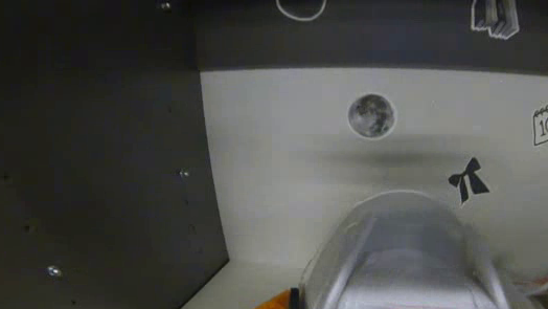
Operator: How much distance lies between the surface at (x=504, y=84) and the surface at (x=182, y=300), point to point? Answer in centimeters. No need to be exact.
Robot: 35 centimeters
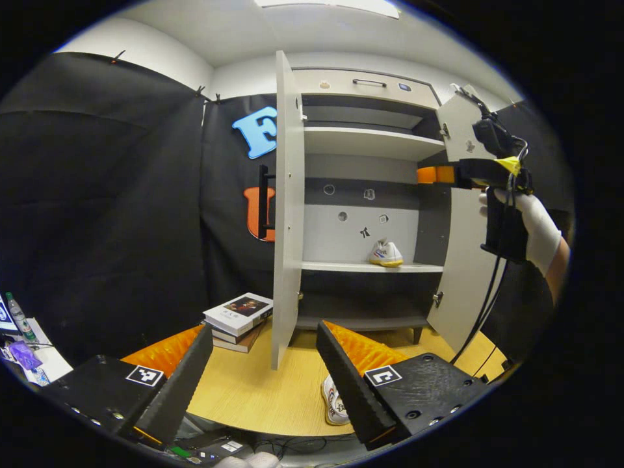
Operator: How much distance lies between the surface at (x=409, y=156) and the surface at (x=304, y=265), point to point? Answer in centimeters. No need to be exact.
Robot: 58 centimeters
